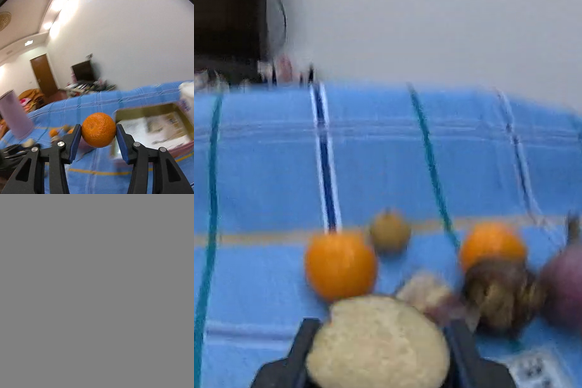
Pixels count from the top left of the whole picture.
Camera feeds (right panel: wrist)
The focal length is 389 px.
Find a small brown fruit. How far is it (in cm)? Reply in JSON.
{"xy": [390, 231], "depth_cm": 23.7}
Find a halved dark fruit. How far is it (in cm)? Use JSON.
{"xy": [379, 364], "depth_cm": 9.2}
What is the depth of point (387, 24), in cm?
131.3
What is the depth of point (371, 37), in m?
1.364
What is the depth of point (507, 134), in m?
0.312
